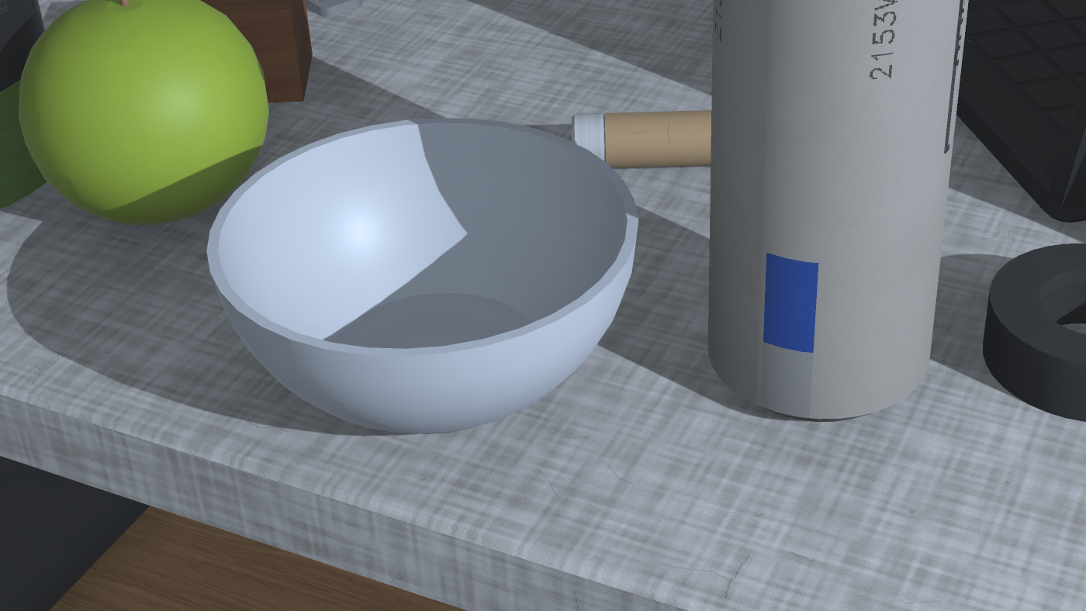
The bowl at <425, 269> has a depth from the camera of 529 millimetres.
Relative to the camera, point <930, 488> sits at a depth of 456 millimetres.
Measured from the camera, point <734, 91> is 430 millimetres away.
The depth of point <210, 242> is 473 millimetres.
As the crow flies, the bowl at <425, 269> to point <966, 443> is 167 millimetres.
Judging by eye, point <707, 170> is 588 millimetres from the camera.
Seen from the camera, point <966, 443> lies at a depth of 469 millimetres.
The distance of point <734, 91> from point <707, 170> is about 158 millimetres.
